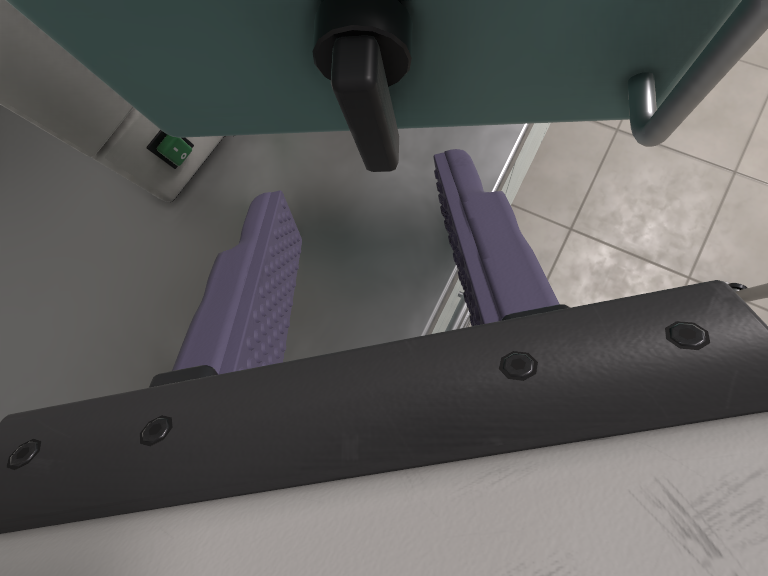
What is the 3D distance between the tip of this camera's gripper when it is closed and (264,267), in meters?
0.047

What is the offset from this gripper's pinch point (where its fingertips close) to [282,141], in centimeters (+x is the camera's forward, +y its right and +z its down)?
(20.5, -7.0, -8.3)

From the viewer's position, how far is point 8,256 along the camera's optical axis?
1.218 ft

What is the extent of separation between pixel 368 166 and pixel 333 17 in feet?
0.220

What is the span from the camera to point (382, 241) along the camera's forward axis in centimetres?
32.9

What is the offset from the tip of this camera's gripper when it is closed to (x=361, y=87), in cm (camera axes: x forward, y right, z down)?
(0.4, -0.1, -3.7)

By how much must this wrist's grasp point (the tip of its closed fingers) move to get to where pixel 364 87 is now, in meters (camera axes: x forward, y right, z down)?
(0.004, 0.000, -0.037)

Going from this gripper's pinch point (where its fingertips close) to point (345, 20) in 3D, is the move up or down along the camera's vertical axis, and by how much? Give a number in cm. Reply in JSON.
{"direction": "up", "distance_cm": 5.9}

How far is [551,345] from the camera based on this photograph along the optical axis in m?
0.061

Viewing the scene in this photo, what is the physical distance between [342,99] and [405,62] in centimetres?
2.9

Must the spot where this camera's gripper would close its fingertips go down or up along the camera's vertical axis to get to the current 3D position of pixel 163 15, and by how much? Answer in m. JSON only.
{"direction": "up", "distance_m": 0.072}

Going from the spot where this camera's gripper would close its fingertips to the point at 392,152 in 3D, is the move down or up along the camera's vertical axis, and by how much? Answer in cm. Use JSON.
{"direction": "up", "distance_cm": 3.0}

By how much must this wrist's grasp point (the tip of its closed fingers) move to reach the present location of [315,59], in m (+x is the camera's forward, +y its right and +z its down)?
(0.019, -0.018, -0.054)

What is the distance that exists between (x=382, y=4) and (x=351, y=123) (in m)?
0.040

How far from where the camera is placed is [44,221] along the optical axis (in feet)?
1.222

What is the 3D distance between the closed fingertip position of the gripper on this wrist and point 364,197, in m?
0.191

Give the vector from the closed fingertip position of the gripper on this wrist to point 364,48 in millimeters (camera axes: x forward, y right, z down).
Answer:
(4, 0, -50)

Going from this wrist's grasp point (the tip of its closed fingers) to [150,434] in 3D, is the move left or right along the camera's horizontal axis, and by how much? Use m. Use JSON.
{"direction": "left", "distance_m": 0.026}

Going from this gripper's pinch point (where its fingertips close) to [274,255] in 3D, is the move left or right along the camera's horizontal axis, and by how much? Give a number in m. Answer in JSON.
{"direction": "left", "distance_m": 0.023}

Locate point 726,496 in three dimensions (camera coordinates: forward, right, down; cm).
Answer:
(4.3, 3.2, 1.9)
